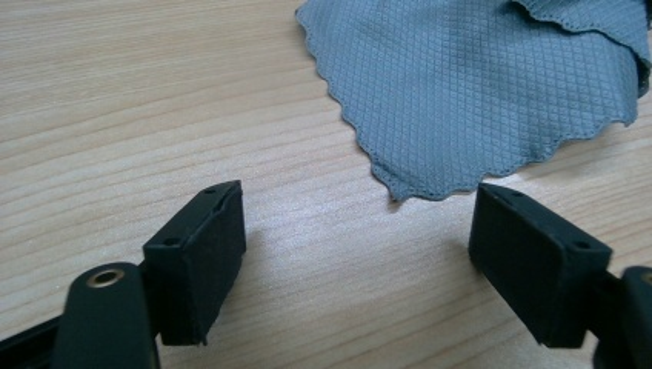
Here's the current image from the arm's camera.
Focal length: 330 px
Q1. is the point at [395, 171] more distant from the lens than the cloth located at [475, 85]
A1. nope

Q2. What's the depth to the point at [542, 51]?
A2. about 12.6 centimetres

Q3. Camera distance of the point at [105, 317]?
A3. about 5.1 centimetres

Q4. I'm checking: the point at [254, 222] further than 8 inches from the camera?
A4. nope

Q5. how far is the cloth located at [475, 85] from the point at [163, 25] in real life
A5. about 14.6 centimetres

